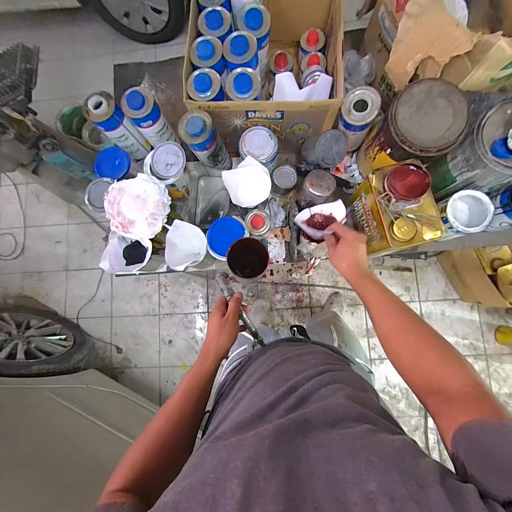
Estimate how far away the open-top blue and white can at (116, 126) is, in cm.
67.4
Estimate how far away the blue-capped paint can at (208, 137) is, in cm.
64.3
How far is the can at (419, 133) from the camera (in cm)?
59.0
